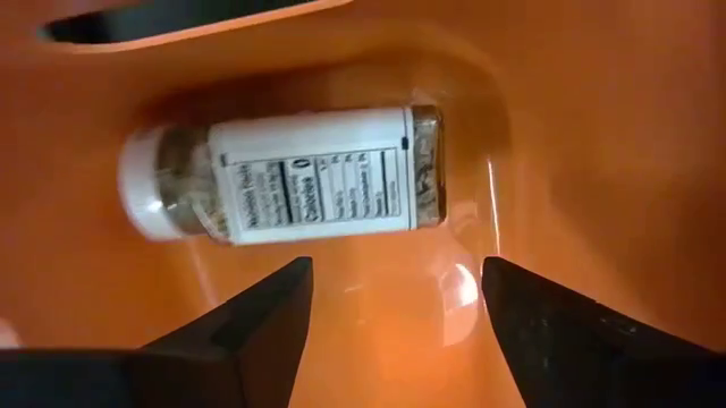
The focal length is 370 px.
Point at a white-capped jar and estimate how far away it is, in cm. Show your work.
Position in the image: (306, 176)
Edges: (121, 193), (441, 164)
Size in the image = sqrt((441 - 121)^2 + (193 - 164)^2) = 321 px
Physical size: about 10.5 cm
Depth = focal length * physical size / size in the image = 370 * 10.5 / 321 = 12.1 cm
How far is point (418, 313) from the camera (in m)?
0.183
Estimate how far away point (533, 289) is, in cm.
8.1
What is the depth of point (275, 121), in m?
0.115
